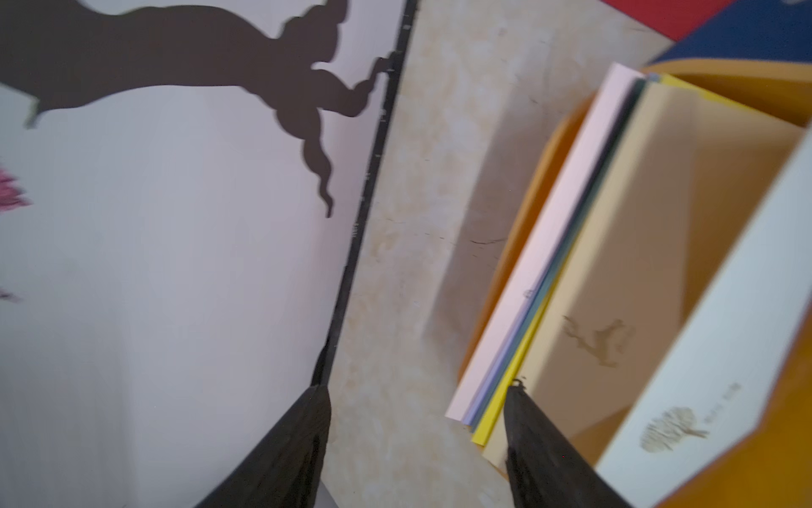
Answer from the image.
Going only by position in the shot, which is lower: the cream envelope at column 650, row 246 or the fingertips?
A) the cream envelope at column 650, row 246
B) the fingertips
B)
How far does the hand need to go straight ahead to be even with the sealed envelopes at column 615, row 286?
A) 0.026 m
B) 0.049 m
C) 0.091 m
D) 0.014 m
B)
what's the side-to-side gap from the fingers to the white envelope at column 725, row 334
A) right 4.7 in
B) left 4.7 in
A)
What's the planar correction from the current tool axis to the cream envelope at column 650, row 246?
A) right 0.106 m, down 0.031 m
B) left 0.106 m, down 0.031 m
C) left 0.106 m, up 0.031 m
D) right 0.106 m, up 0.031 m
D)
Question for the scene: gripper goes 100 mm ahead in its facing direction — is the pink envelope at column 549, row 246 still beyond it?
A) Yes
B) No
B)
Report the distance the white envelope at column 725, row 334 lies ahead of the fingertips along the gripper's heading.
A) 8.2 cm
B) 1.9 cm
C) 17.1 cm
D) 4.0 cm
B)
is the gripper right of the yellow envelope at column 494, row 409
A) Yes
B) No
B)
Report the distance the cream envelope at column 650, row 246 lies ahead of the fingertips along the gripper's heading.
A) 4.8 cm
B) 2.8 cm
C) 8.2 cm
A)
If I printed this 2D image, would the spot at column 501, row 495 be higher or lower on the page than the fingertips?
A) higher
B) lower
B)
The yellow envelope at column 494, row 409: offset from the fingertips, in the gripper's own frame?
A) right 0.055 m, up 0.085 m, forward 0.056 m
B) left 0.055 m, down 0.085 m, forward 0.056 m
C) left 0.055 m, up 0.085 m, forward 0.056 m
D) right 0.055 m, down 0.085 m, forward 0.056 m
D)
